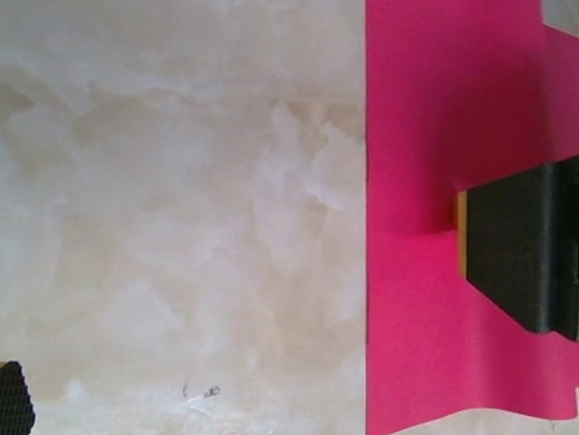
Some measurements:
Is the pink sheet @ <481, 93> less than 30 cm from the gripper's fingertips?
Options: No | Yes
Yes
